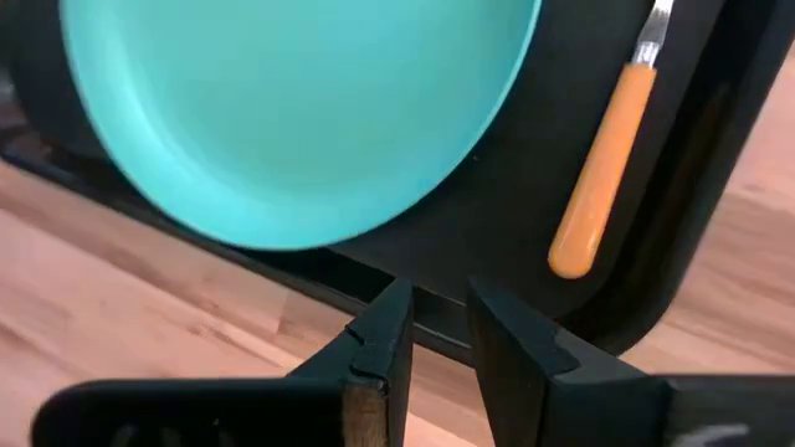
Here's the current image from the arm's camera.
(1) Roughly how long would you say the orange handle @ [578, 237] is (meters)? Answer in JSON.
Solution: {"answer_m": 0.10}
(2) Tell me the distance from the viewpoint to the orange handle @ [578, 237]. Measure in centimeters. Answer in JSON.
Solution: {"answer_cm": 18}
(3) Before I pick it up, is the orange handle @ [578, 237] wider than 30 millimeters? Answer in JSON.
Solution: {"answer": false}
